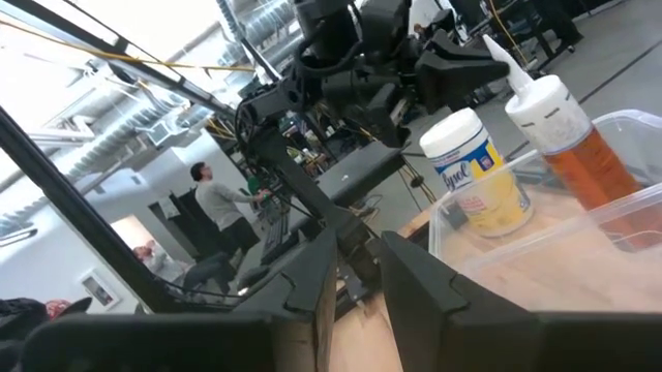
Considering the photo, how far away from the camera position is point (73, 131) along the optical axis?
13.131 feet

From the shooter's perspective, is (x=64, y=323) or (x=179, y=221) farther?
(x=179, y=221)

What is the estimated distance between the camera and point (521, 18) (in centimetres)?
414.6

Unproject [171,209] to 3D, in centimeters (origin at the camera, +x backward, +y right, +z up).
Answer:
(-509.6, -239.9, -33.4)

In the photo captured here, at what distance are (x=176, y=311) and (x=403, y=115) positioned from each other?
0.58m

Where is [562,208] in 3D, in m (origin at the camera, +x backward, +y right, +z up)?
(-0.542, 0.382, -0.034)

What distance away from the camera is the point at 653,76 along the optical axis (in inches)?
94.22

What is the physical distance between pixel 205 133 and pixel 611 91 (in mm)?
4943

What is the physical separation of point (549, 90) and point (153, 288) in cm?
69.7

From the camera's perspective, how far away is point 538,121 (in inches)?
12.62

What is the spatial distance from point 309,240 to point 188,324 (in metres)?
1.06

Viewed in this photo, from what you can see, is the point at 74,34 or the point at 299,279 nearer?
the point at 299,279

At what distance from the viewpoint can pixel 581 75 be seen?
10.590 feet

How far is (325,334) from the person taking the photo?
8.3 centimetres

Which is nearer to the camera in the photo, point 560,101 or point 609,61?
point 560,101

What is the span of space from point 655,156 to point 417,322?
0.43 metres

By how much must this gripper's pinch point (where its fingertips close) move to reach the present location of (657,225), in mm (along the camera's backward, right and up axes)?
(-162, 258, -13)

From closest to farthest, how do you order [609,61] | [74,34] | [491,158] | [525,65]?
1. [491,158]
2. [74,34]
3. [609,61]
4. [525,65]

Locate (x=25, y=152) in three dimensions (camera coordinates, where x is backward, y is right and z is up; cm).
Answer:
(-59.5, -54.3, 6.3)

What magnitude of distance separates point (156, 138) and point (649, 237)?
560.2 cm

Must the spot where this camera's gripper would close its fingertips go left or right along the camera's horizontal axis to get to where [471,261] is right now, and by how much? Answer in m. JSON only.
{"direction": "right", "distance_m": 0.129}

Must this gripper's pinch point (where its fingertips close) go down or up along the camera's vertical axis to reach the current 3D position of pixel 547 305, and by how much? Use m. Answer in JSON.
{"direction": "down", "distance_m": 0.100}

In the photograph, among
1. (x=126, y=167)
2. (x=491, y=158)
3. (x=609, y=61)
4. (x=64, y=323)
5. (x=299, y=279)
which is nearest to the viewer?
(x=64, y=323)

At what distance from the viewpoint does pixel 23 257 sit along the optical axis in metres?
4.36

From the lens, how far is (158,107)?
4.64 meters

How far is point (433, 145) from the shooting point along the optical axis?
0.57m

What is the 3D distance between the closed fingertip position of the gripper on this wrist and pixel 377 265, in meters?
0.62
